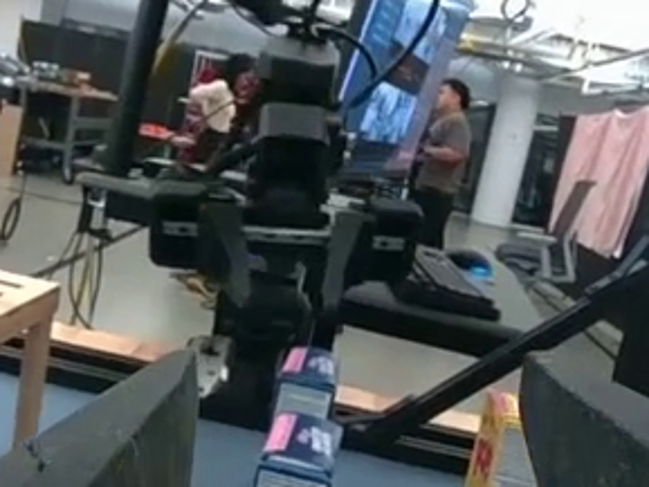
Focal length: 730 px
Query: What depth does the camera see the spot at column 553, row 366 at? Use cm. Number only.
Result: 10
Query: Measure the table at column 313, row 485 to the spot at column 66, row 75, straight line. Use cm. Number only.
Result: 547
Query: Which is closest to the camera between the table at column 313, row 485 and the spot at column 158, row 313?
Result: table at column 313, row 485
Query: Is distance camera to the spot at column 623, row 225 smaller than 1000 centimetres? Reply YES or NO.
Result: YES.
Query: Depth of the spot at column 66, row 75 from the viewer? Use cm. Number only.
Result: 533
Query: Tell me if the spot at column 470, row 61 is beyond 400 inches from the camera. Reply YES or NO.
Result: NO.
